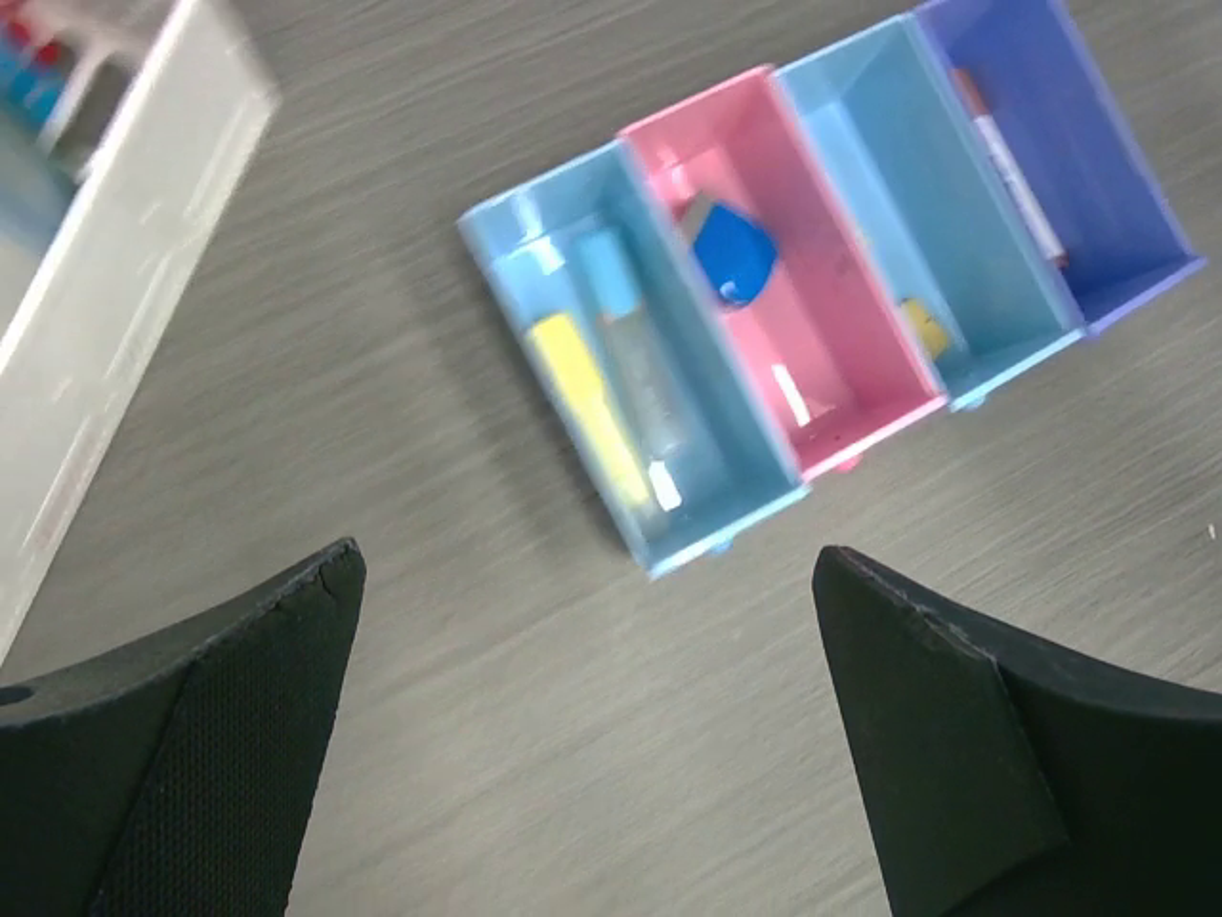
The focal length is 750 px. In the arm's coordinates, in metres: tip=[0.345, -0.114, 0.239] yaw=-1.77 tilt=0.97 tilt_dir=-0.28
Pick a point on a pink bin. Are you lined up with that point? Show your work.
Pink bin: pixel (842, 377)
Where the gripper would land if lowered vertically: (547, 541)
Gap right in the image: about 0.151 m
Gap up in the image: about 0.085 m
Image right, in the arm's axes = (cos(yaw), sin(yaw)) = (cos(-1.77), sin(-1.77)) = (-0.198, -0.980)
Image up, in the arm's axes = (-sin(yaw), cos(yaw)) = (0.980, -0.198)
Move = gap right * image right + gap up * image up = 0.151 * (-0.198, -0.980) + 0.085 * (0.980, -0.198) = (0.053, -0.165) m
New position = tip + move = (0.345, -0.114) + (0.053, -0.165) = (0.398, -0.279) m
Distance to move = sqrt(0.053^2 + (-0.165)^2) = 0.173 m
Lined up (within 0.02 m)? 0.173 >= 0.02, so no
